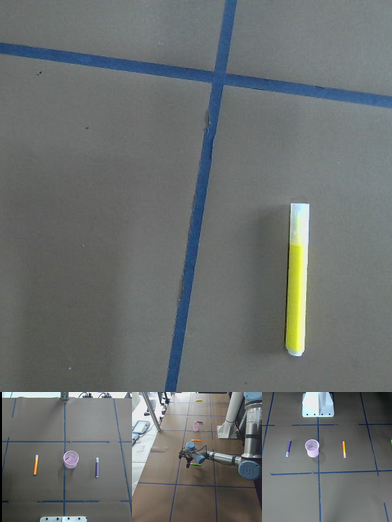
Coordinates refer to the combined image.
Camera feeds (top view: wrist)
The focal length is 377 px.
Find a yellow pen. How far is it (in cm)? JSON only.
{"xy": [297, 282], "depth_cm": 33.2}
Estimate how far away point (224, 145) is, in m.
0.34
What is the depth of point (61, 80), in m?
0.34
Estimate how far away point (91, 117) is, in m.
0.34
